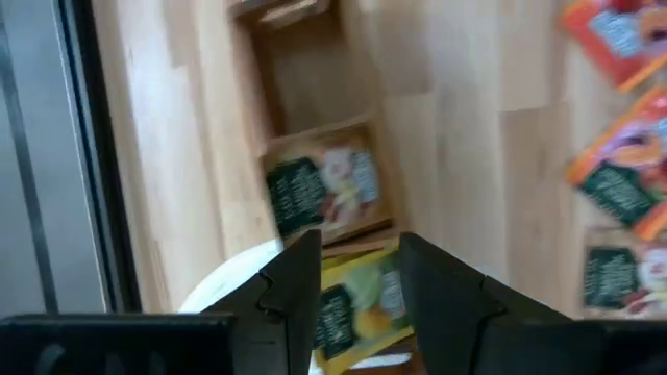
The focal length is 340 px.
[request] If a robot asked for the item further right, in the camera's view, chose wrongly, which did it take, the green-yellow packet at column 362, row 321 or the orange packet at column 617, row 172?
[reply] the green-yellow packet
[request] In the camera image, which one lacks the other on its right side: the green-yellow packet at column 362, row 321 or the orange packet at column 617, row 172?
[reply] the orange packet
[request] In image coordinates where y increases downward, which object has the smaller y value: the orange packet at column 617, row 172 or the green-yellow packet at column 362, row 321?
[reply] the orange packet
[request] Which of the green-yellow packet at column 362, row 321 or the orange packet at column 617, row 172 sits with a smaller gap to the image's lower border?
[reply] the green-yellow packet
